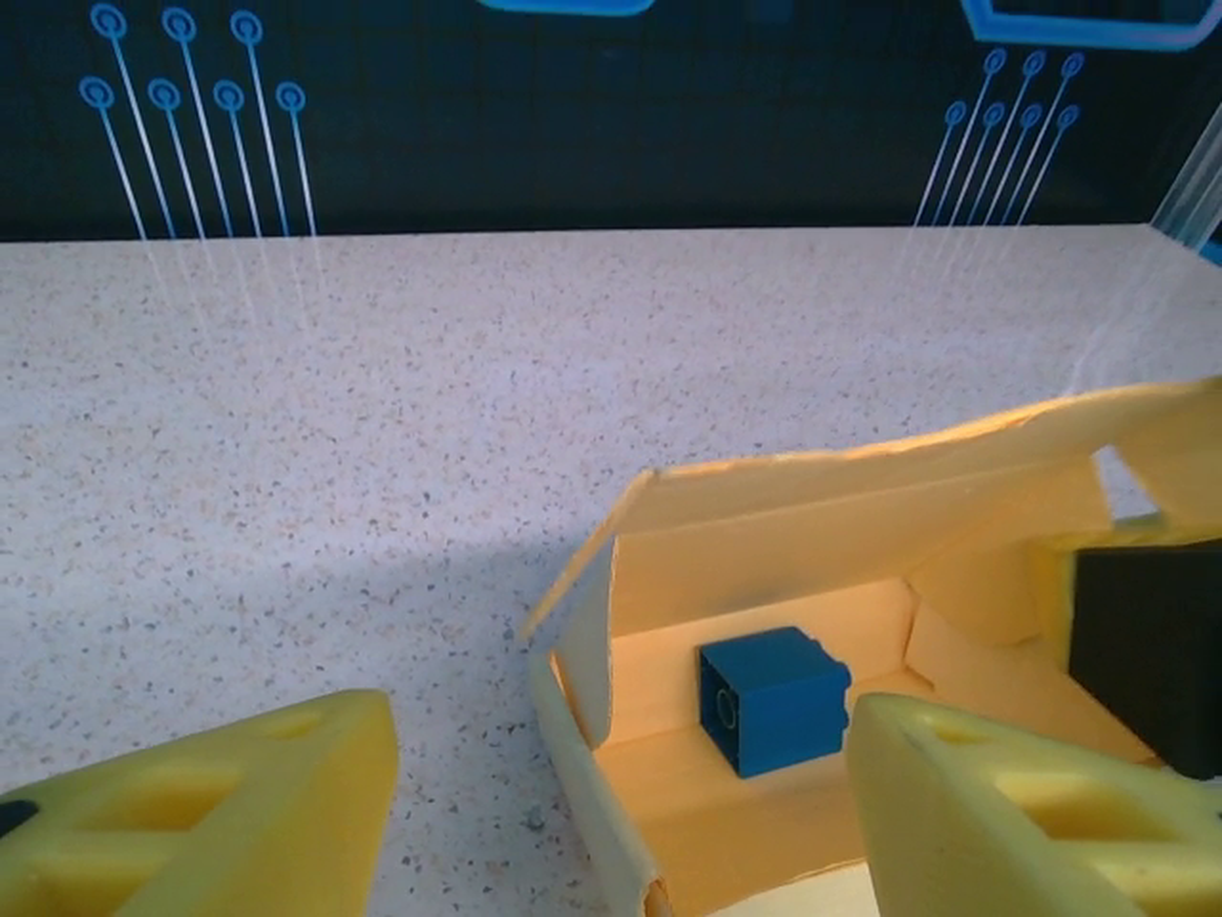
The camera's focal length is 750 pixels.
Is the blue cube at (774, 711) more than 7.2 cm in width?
no
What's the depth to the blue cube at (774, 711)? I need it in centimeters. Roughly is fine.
Around 24 cm.
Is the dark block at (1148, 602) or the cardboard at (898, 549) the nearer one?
Closer: the dark block
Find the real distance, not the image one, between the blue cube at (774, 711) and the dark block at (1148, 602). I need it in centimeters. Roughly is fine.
Close to 11 cm.
